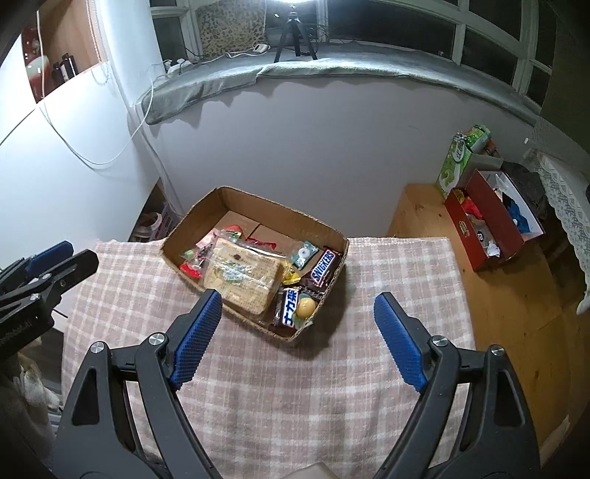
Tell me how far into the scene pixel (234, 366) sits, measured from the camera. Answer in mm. 270 millimetres.
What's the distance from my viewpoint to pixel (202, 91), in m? 0.520 metres.
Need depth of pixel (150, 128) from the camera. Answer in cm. 59.6 centimetres.
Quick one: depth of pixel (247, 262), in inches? 11.6 inches.
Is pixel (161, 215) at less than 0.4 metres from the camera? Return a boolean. False
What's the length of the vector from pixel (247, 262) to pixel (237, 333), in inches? 4.2 inches.
